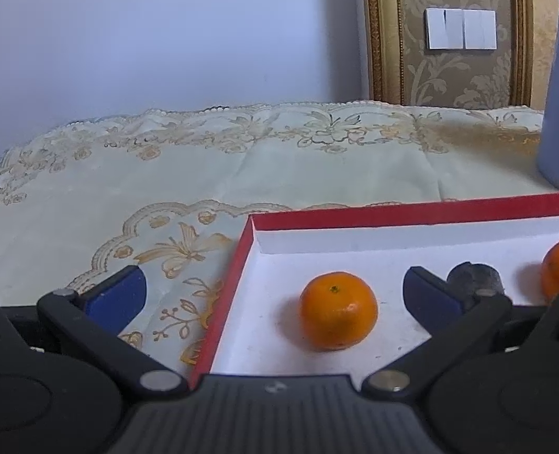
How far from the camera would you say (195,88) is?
87.5 cm

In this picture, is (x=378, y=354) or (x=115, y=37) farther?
(x=115, y=37)

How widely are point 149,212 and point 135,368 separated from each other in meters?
0.32

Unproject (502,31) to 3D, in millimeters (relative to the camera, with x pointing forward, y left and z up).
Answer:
(695, -512, 425)

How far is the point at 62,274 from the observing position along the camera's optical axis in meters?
0.29

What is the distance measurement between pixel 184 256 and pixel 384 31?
650mm

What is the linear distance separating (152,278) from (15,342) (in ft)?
0.72

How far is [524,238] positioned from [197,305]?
247mm

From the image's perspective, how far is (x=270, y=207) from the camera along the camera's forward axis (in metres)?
0.35

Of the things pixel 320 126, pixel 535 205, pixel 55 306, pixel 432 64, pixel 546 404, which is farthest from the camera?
pixel 432 64

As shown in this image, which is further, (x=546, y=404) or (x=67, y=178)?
(x=67, y=178)

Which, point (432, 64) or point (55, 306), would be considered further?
point (432, 64)

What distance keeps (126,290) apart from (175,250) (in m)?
0.19

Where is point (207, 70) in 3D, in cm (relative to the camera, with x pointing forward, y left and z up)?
(85.3, 17.0, 36.5)

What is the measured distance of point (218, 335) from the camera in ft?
0.67

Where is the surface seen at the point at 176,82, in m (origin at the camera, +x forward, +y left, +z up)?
(0.868, 0.250, 0.342)

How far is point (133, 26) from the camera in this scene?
79.4cm

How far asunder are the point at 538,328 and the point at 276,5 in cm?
87.2

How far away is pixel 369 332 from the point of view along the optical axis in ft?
0.68

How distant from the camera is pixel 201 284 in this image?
0.27 meters

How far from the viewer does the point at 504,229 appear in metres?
0.26

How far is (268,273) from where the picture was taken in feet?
0.90

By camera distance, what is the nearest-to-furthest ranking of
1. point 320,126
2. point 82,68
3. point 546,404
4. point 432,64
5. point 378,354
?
point 546,404 < point 378,354 < point 320,126 < point 432,64 < point 82,68
